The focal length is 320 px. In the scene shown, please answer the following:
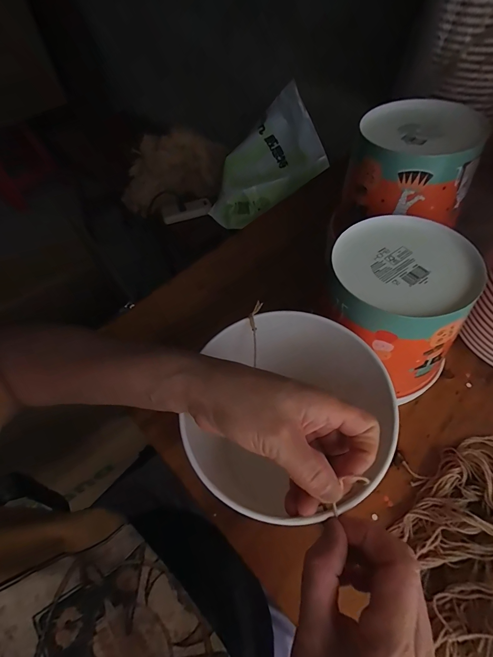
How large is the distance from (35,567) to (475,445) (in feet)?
1.315

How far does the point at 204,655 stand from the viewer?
256 millimetres

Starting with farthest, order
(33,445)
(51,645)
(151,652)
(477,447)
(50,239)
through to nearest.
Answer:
(50,239)
(33,445)
(477,447)
(151,652)
(51,645)

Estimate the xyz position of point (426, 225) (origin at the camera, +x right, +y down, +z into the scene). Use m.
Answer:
(0.176, -0.101, 0.309)

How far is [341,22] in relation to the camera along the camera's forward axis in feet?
1.839

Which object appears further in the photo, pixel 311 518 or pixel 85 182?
pixel 85 182

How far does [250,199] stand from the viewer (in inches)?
32.96

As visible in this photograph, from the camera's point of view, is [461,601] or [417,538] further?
[417,538]

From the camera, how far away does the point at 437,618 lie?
0.254 metres

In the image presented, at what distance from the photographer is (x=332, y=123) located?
0.697 m

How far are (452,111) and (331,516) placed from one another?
0.412 m

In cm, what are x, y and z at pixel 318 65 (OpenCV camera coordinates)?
(14.0, -50.9, 61.3)

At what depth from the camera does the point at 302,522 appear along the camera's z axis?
199mm

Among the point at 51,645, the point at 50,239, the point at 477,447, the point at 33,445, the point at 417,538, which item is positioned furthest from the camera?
the point at 50,239

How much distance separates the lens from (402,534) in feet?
0.944

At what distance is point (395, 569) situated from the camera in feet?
0.537

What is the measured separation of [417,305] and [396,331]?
0.028 metres

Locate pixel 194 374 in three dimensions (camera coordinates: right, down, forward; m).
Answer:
(-0.033, 0.030, 0.204)

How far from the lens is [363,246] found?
1.016ft

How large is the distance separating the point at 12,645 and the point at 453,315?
364 mm

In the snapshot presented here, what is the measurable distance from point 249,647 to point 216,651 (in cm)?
13.2

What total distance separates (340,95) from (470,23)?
14.83 inches

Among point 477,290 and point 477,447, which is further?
point 477,447
